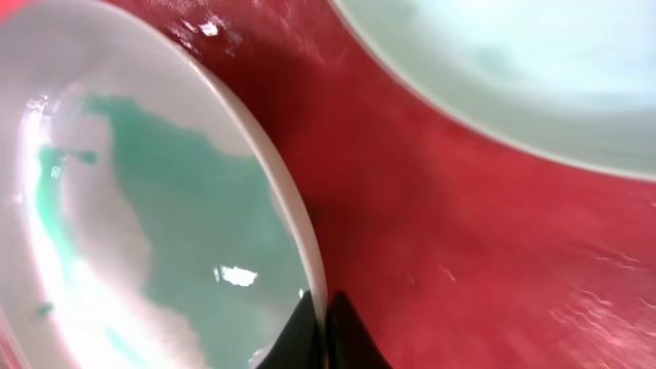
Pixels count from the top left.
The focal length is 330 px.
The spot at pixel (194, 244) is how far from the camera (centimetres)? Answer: 12.2
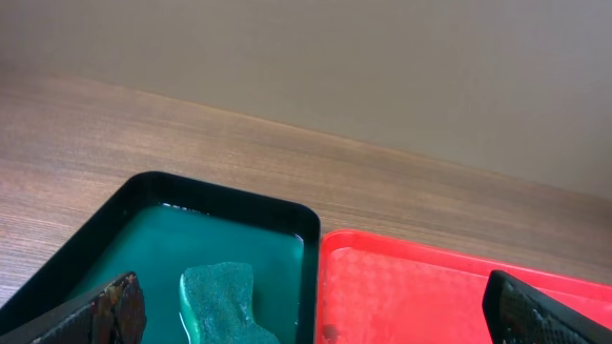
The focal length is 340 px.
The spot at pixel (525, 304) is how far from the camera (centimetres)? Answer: 7.6
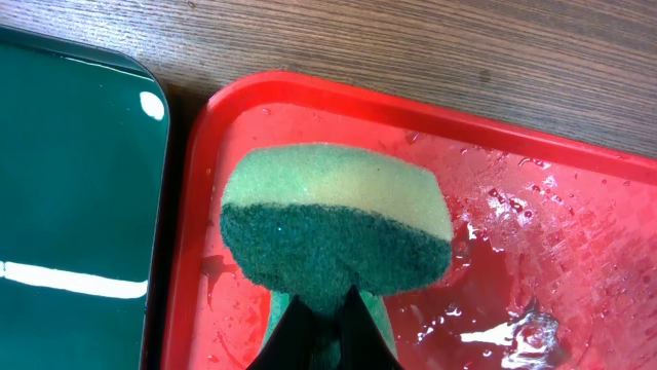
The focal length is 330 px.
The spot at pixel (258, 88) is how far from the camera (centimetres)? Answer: 16.8
